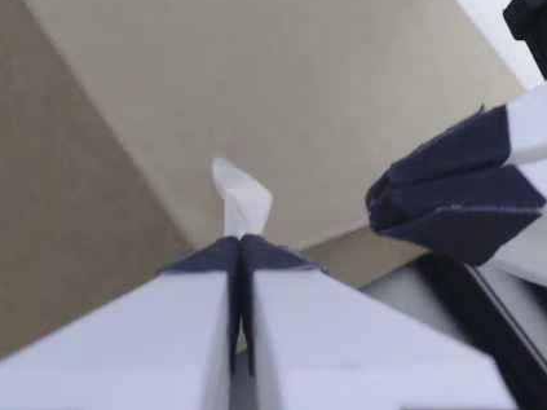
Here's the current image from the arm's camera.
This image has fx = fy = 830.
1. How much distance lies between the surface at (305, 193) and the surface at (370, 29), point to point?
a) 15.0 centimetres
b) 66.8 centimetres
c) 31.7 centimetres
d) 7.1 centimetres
a) 15.0 centimetres
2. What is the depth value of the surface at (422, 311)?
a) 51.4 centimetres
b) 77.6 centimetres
a) 51.4 centimetres
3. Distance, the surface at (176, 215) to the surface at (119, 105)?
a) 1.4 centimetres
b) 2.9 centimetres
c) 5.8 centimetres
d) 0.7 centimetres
b) 2.9 centimetres
